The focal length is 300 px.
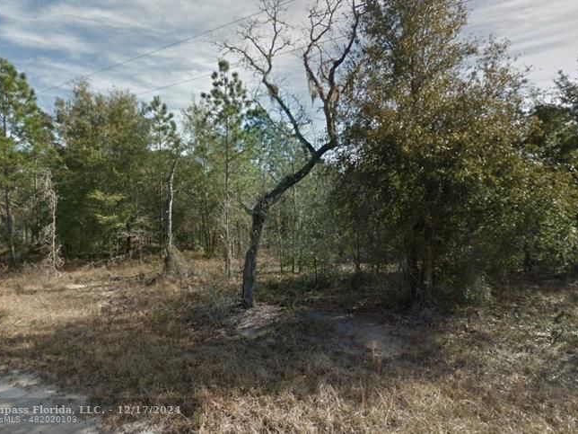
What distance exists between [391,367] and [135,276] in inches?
342

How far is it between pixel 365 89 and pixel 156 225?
1159 centimetres

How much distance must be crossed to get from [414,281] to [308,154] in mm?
3633

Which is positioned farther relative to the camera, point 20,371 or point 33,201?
point 33,201

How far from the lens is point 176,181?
13.2m

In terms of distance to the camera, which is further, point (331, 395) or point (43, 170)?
point (43, 170)

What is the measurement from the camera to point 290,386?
3227 mm

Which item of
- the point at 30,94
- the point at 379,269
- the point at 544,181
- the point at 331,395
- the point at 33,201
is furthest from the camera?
the point at 33,201

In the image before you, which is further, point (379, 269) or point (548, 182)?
point (379, 269)

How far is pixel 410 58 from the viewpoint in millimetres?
5318

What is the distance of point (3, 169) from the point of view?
35.6ft

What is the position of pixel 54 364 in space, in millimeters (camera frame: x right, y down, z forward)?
(-2941, 1841, 3586)

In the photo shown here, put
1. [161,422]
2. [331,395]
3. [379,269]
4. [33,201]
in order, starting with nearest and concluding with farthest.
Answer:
1. [161,422]
2. [331,395]
3. [379,269]
4. [33,201]

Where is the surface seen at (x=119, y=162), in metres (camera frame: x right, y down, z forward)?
(-7.28, -2.35, 12.51)

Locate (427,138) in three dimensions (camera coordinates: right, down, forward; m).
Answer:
(1.99, -1.13, 4.58)

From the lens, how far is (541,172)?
5.06 metres

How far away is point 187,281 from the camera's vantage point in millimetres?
8539

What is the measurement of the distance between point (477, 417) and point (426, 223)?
3001mm

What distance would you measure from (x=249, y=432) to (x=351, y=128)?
14.7ft

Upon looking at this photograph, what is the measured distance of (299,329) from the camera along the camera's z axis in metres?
5.03

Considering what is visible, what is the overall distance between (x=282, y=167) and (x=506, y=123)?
18.4ft

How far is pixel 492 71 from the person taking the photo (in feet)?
16.7

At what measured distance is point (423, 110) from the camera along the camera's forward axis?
4.88 meters
